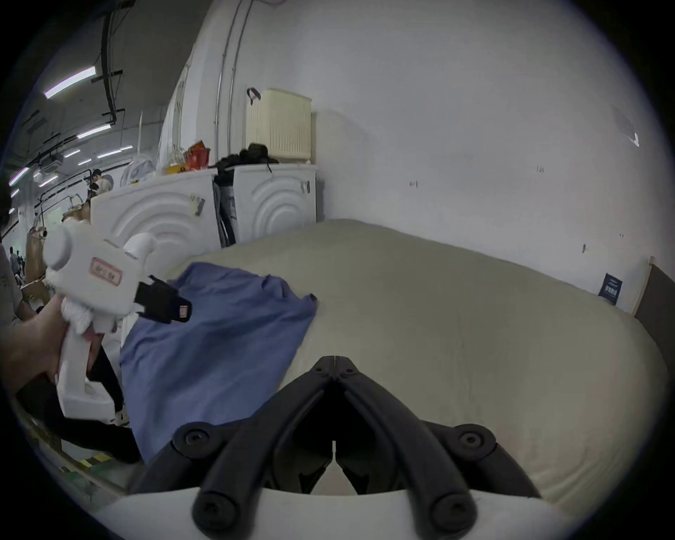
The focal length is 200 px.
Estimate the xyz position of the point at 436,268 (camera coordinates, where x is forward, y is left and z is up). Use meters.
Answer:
(0.578, -0.312, 0.005)

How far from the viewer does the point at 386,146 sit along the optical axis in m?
0.939

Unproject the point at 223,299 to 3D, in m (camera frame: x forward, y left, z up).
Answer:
(0.400, 0.255, -0.065)

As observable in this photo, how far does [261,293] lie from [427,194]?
90.2 centimetres

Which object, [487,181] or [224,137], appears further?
[224,137]

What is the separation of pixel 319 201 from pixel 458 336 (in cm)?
127.0

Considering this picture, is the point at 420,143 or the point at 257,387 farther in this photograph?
the point at 420,143

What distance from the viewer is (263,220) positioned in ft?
3.108

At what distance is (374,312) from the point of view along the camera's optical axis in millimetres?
379

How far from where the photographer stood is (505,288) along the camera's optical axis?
45.7 cm

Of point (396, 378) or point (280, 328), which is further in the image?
point (280, 328)

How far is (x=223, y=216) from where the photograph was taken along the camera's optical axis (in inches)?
33.78

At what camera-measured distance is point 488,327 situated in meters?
0.319

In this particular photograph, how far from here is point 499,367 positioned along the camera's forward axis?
229 mm

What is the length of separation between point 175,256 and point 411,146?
3.973 feet

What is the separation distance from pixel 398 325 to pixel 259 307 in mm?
271

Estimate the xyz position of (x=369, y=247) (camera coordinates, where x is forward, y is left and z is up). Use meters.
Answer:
(0.734, -0.119, 0.086)

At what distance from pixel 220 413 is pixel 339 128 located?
4.589 feet

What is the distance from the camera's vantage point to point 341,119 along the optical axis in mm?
1027

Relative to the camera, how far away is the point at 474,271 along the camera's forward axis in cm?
56.1

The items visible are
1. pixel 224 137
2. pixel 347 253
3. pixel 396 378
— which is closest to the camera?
pixel 396 378

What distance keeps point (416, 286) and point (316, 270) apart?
26.5cm

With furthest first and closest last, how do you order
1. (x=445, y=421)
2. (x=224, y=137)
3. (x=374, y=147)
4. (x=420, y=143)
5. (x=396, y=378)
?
(x=224, y=137) > (x=374, y=147) > (x=420, y=143) > (x=396, y=378) > (x=445, y=421)
